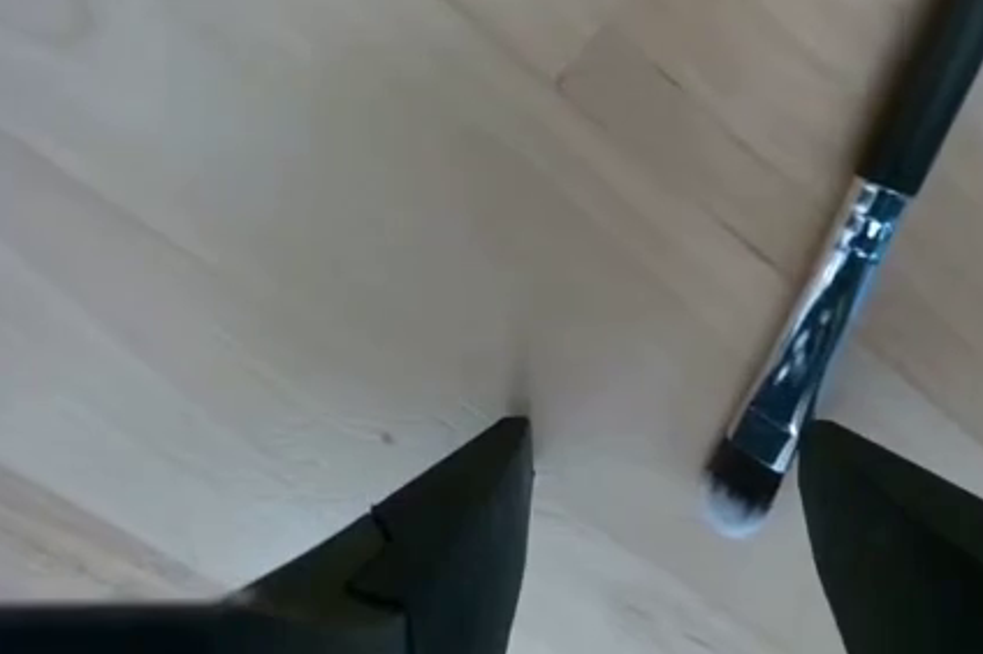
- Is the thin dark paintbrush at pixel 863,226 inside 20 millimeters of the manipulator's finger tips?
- No
